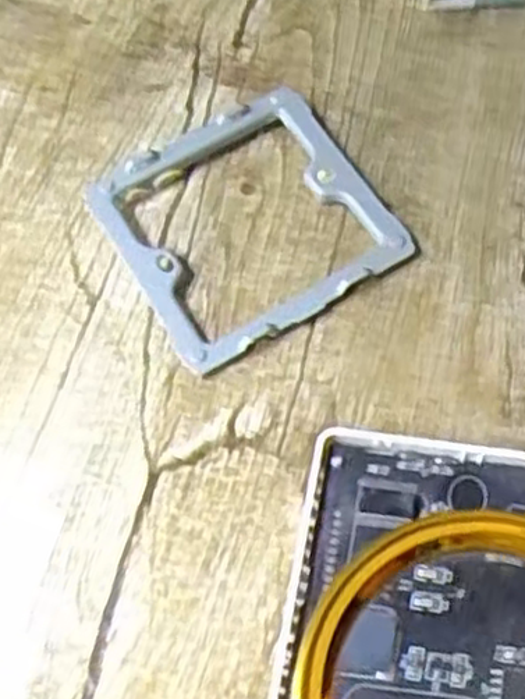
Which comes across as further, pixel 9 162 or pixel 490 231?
pixel 9 162

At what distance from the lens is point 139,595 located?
25.7 cm

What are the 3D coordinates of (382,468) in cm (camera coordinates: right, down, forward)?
(3.4, 3.4, 25.4)

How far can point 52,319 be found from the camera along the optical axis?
0.303m

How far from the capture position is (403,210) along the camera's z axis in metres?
0.305

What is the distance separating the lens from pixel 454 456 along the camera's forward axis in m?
0.251

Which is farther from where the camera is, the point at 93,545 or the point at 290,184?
the point at 290,184

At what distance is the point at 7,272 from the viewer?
314 mm

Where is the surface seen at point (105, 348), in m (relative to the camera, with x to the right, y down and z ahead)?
(-0.050, 0.000, 0.296)

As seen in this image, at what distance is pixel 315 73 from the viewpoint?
340 millimetres

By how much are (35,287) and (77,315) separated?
0.063 feet

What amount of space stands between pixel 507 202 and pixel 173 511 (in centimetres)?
15.0

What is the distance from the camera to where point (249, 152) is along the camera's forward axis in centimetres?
32.6

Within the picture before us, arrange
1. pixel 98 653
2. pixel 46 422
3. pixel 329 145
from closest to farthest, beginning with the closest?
pixel 98 653 → pixel 46 422 → pixel 329 145

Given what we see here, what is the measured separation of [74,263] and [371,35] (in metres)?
0.143

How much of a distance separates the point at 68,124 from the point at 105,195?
4.5 centimetres

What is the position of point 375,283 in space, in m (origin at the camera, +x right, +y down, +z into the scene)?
(0.036, -0.021, 0.292)

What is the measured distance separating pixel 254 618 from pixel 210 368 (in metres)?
0.077

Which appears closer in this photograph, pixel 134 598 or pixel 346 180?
pixel 134 598

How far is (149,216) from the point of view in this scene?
1.043 feet

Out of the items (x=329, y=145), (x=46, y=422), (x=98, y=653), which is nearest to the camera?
(x=98, y=653)

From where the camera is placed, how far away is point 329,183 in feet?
1.012

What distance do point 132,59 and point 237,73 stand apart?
4.2cm
